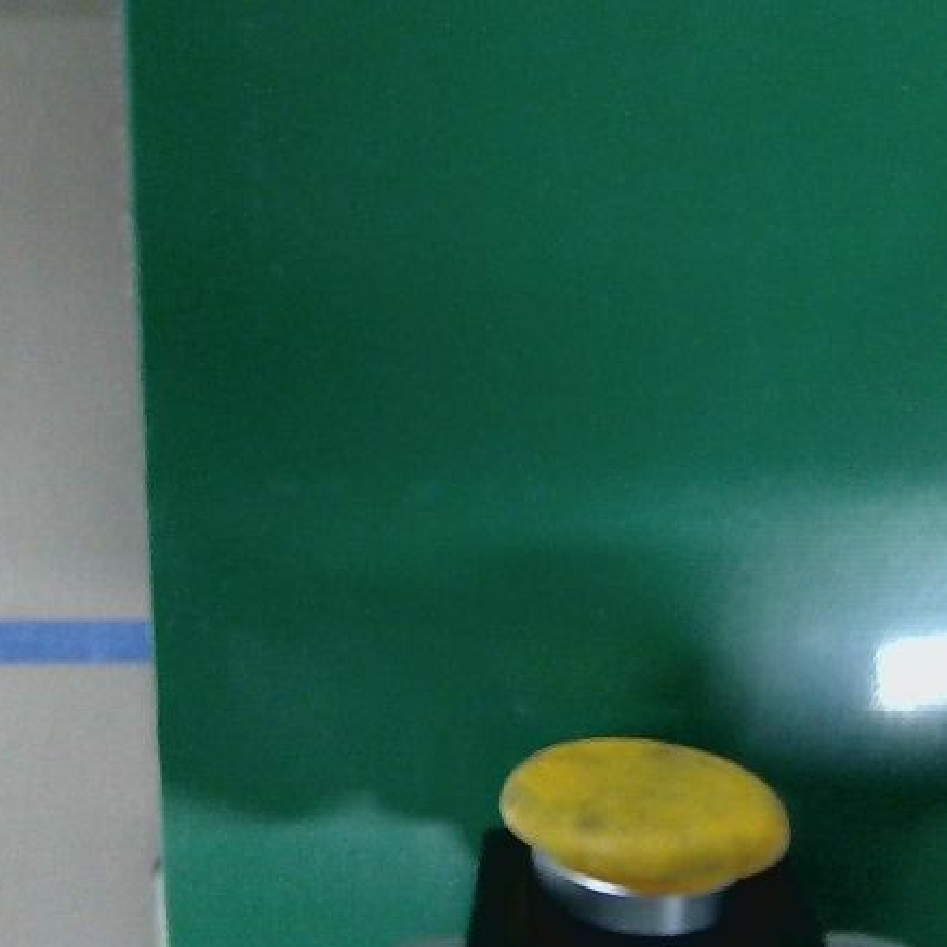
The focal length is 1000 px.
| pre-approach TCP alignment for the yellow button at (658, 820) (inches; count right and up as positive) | [+0.1, +0.7] |
